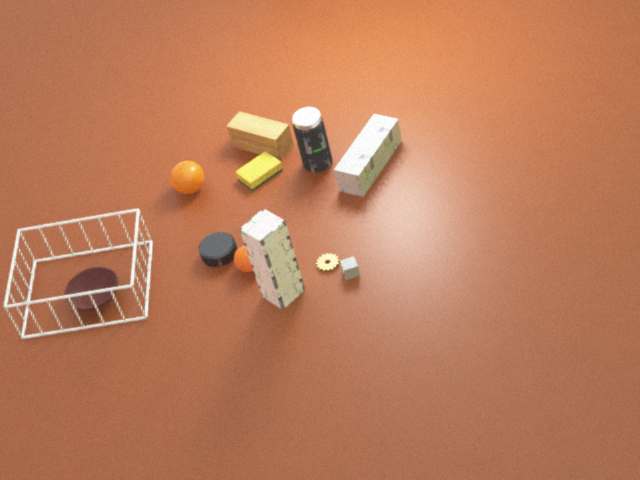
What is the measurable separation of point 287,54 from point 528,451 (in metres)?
1.42

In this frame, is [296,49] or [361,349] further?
[296,49]

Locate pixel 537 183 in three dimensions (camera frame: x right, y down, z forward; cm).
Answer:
(49.2, -12.8, 272.8)

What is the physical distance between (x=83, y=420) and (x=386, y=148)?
0.94 meters

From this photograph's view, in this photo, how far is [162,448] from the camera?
7.895ft

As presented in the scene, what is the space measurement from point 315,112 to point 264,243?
1.550 ft

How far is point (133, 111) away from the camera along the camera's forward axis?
3196 millimetres

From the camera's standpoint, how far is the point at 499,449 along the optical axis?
2.26 metres

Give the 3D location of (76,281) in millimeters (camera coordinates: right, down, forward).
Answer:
(-555, 95, 2750)

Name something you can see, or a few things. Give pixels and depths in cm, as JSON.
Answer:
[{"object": "block", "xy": [260, 135], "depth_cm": 292.0}, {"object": "can", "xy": [218, 249], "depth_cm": 272.1}]

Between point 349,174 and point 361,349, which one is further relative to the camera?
point 349,174

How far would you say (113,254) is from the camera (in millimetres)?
2826

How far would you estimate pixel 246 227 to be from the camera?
2.49 meters

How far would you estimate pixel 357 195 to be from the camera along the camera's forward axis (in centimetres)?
280.9

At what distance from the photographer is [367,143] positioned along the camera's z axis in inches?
111.23

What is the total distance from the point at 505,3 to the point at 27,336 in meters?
1.52

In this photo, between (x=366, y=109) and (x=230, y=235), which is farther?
(x=366, y=109)

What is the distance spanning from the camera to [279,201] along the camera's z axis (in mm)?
2846
